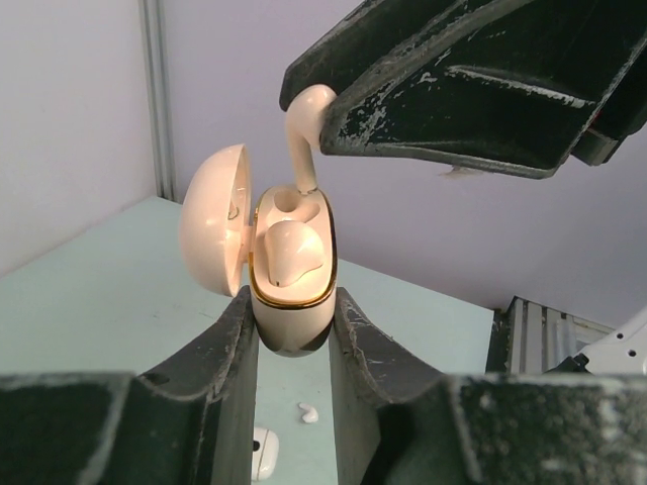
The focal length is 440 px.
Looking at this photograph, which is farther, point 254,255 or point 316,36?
point 316,36

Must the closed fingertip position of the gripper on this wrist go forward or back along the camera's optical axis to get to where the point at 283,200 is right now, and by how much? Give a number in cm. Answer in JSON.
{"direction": "back", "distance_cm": 2.0}

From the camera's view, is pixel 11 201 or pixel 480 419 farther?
pixel 11 201

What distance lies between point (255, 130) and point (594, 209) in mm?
566

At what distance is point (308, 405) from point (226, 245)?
0.463m

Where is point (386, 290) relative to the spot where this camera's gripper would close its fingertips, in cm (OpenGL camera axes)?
(11.3, -6.2, -58.4)

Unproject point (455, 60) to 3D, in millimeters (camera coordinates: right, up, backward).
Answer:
(33, 46, -111)

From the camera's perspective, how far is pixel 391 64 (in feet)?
0.345

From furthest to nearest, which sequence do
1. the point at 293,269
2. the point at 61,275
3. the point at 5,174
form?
the point at 61,275 → the point at 5,174 → the point at 293,269

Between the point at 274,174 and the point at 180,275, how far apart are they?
26.4 cm

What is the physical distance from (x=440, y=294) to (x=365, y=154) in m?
0.664

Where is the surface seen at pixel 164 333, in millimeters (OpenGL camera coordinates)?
(-220, -126, -589)

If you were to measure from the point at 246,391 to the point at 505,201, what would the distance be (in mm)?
675

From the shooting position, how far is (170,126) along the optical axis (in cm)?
86.8

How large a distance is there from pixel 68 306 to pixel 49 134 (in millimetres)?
270

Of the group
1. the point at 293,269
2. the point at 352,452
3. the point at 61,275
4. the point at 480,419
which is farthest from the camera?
the point at 61,275

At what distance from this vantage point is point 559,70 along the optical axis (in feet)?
0.415

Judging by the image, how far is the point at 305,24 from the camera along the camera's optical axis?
67.6cm

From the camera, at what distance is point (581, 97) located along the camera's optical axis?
125 mm

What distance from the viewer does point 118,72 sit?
2.433 ft

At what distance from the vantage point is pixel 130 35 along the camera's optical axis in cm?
74.1

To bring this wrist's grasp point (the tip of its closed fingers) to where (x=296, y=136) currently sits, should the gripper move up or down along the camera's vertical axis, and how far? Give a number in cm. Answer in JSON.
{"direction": "up", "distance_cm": 4.6}

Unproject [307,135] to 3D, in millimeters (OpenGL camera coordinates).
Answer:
(-4, 28, -113)

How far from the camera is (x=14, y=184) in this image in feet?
2.053

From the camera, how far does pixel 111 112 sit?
75.3 cm

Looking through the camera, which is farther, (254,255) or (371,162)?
(371,162)

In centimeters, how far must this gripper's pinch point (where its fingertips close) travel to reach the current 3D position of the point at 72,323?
55.7
